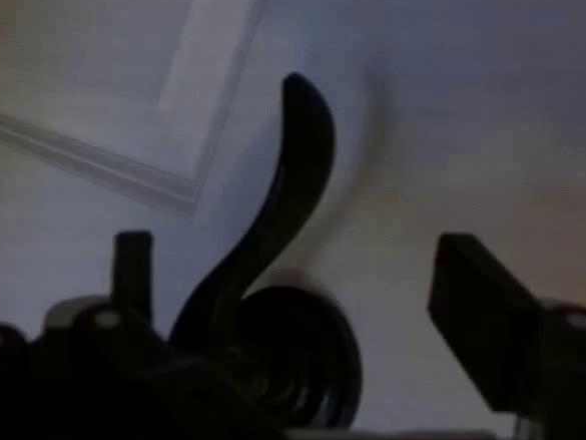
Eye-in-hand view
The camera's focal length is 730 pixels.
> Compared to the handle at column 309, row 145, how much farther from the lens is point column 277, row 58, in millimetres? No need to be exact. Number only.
65
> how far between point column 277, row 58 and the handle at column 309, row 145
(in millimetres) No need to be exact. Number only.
80
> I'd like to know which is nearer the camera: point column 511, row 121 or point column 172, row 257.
point column 511, row 121
